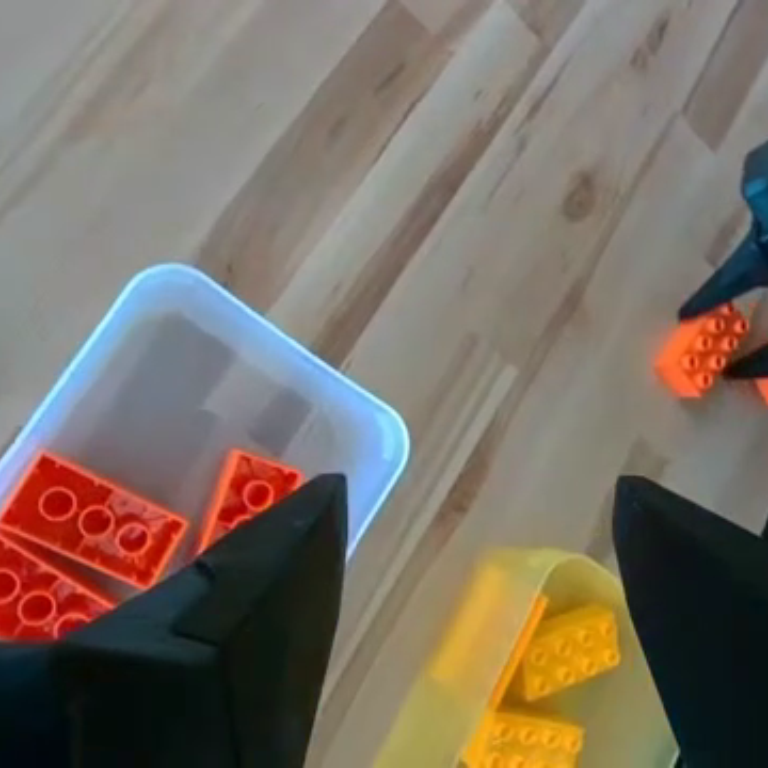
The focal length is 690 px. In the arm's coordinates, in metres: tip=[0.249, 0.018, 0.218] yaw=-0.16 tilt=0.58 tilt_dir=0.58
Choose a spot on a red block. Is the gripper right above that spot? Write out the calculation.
Red block: pixel (261, 481)
Spot straight below the gripper: (231, 446)
Offset right in the image: about 0.008 m
Offset up in the image: about -0.014 m
Image right, in the arm's axes = (cos(yaw), sin(yaw)) = (cos(-0.16), sin(-0.16)) = (0.987, -0.159)
Image up, in the arm's axes = (-sin(yaw), cos(yaw)) = (0.159, 0.987)
Move = offset right * image right + offset up * image up = 0.008 * (0.987, -0.159) + (-0.014) * (0.159, 0.987) = (0.006, -0.015) m
Goal = tip + move = (0.249, 0.018) + (0.006, -0.015) = (0.255, 0.003) m
Length of the move = sqrt(0.006^2 + (-0.015)^2) = 0.016 m
Lined up (within 0.02 m)? 0.016 < 0.02, so yes
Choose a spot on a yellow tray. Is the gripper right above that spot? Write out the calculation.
Yellow tray: pixel (611, 705)
Spot straight below the gripper: (231, 446)
Offset right in the image: about 0.231 m
Offset up in the image: about -0.165 m
Image right, in the arm's axes = (cos(yaw), sin(yaw)) = (cos(-0.16), sin(-0.16)) = (0.987, -0.159)
Image up, in the arm's axes = (-sin(yaw), cos(yaw)) = (0.159, 0.987)
Move = offset right * image right + offset up * image up = 0.231 * (0.987, -0.159) + (-0.165) * (0.159, 0.987) = (0.202, -0.200) m
Goal = tip + move = (0.249, 0.018) + (0.202, -0.200) = (0.451, -0.182) m
Length of the move = sqrt(0.202^2 + (-0.200)^2) = 0.284 m
Lined up (within 0.02 m)? 0.284 >= 0.02, so no
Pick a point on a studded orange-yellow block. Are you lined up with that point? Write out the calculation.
Studded orange-yellow block: pixel (702, 344)
Spot straight below the gripper: (231, 446)
Offset right in the image: about 0.289 m
Offset up in the image: about 0.059 m
Image right, in the arm's axes = (cos(yaw), sin(yaw)) = (cos(-0.16), sin(-0.16)) = (0.987, -0.159)
Image up, in the arm's axes = (-sin(yaw), cos(yaw)) = (0.159, 0.987)
Move = offset right * image right + offset up * image up = 0.289 * (0.987, -0.159) + 0.059 * (0.159, 0.987) = (0.295, 0.012) m
Goal = tip + move = (0.249, 0.018) + (0.295, 0.012) = (0.544, 0.030) m
Length of the move = sqrt(0.295^2 + 0.012^2) = 0.295 m
Lined up (within 0.02 m)? 0.295 >= 0.02, so no
